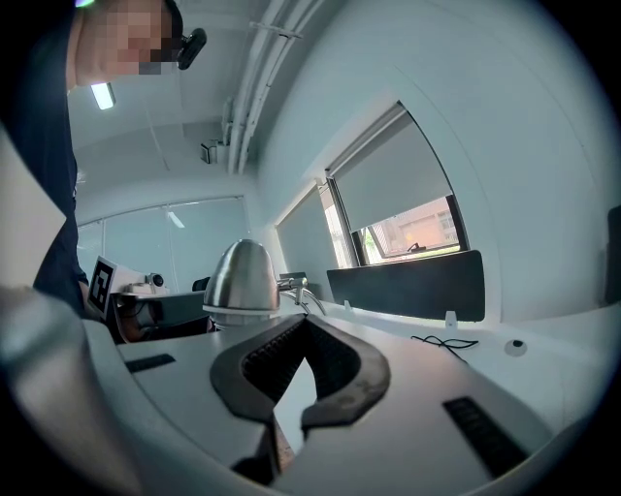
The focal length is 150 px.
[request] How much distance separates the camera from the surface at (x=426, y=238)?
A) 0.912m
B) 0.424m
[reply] A
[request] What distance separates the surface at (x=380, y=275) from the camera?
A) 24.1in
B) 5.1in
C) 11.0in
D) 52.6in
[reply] A
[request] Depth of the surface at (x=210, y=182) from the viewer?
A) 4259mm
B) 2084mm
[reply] B
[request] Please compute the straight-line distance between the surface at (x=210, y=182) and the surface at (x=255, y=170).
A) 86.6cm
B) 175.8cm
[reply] A
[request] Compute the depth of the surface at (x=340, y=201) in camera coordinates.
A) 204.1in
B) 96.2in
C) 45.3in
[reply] C
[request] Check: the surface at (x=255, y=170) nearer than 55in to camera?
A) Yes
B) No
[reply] B
